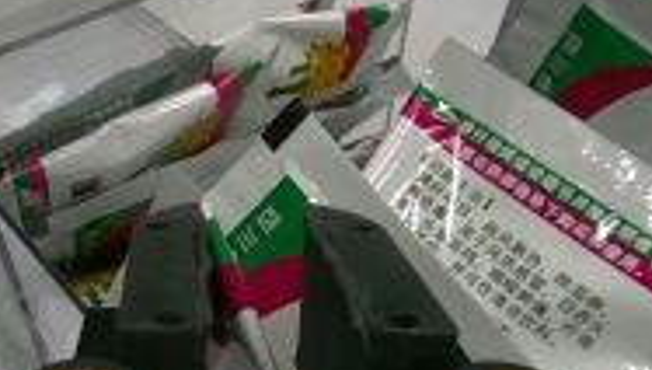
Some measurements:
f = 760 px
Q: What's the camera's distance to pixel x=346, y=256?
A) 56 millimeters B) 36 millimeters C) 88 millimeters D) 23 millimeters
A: C)
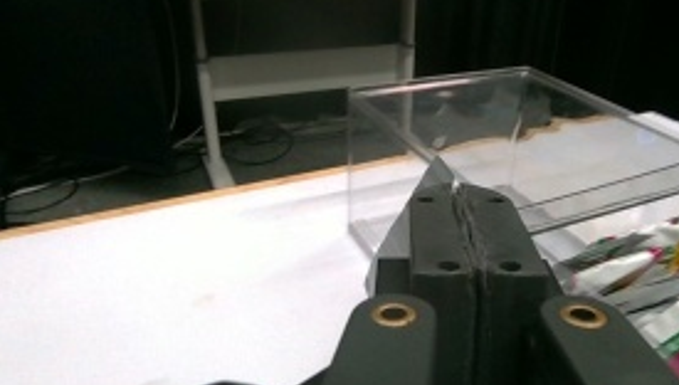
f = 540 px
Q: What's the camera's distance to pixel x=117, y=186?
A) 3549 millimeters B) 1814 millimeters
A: B)
